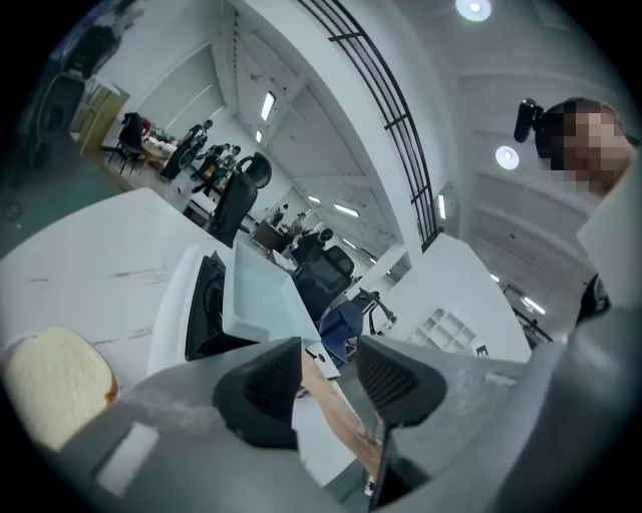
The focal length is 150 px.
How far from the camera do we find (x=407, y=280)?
3.449 meters

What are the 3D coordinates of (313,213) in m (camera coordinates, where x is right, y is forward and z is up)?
(-0.350, 5.416, 1.630)

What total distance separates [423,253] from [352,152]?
301.0 cm

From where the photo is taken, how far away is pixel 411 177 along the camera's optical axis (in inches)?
95.24

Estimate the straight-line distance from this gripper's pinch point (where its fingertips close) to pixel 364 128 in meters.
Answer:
2.286

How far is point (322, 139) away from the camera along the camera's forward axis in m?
2.461

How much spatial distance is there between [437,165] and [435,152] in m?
0.325

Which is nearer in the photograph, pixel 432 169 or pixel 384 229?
pixel 432 169

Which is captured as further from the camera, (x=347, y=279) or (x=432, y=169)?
(x=432, y=169)

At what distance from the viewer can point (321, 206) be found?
5349 mm

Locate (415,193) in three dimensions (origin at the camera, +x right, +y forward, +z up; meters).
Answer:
(1.871, 2.647, 1.304)

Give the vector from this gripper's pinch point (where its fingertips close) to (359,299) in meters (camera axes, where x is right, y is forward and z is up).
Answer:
(0.622, 2.412, -0.653)

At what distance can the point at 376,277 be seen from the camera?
3.082m

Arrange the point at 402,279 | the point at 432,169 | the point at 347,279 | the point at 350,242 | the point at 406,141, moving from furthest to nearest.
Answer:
the point at 350,242
the point at 402,279
the point at 432,169
the point at 406,141
the point at 347,279

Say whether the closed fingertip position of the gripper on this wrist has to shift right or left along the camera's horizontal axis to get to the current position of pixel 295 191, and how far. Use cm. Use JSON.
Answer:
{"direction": "left", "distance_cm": 97.6}

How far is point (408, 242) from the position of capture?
3.008 m

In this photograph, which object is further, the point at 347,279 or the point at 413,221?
the point at 413,221

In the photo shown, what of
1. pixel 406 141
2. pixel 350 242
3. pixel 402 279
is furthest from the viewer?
pixel 350 242

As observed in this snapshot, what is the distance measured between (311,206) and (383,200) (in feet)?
11.555

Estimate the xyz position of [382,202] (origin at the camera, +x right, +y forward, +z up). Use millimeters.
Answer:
(1076, 2542, 1003)

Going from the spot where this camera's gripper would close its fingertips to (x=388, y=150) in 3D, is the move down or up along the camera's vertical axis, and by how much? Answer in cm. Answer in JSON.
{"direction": "up", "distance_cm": 161.1}

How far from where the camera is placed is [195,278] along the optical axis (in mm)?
215

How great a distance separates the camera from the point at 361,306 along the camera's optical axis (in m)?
2.415

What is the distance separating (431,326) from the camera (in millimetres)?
2477

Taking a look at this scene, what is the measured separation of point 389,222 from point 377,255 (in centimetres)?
203.3

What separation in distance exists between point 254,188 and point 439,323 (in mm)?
3537

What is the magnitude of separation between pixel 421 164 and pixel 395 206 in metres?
1.154
